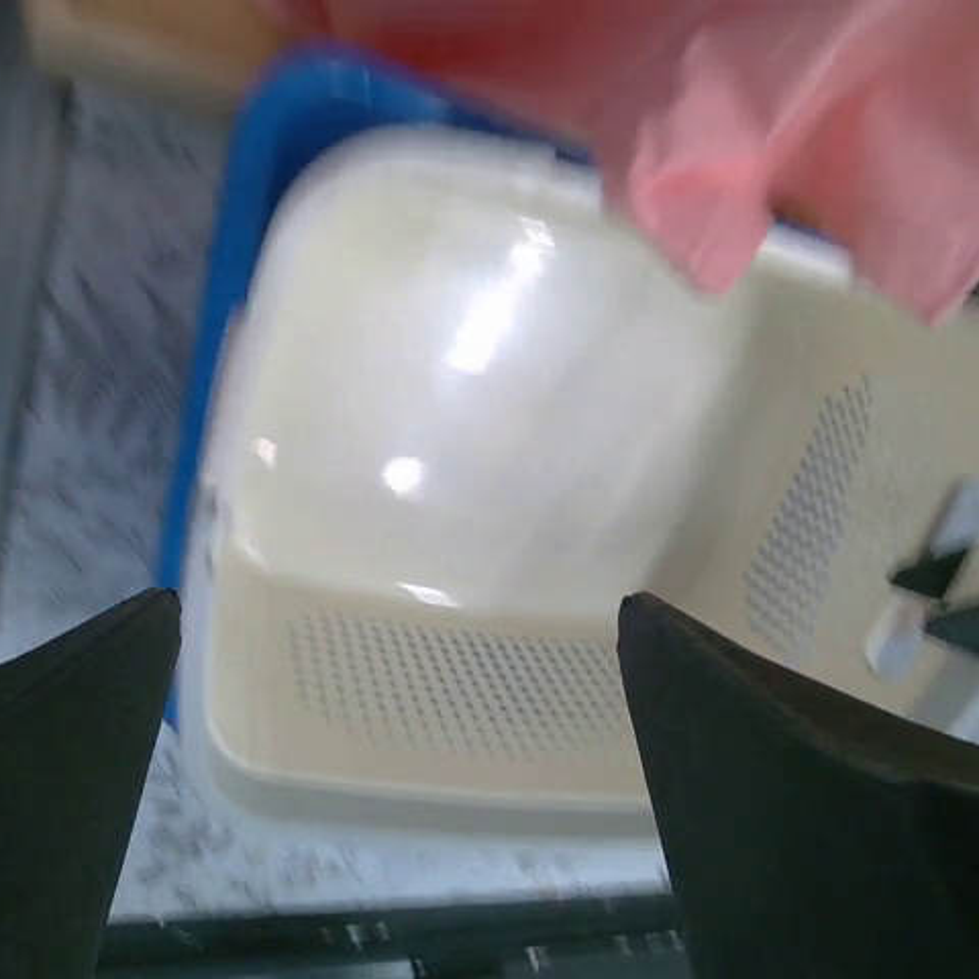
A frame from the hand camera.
Question: The white basket at (492,429) sideways from the fingers: how far in cm? Positive means right.
Answer: 5.1

Question: how far forward must the claw go to be level with the white basket at (492,429)
(in cm)
Answer: 24.8

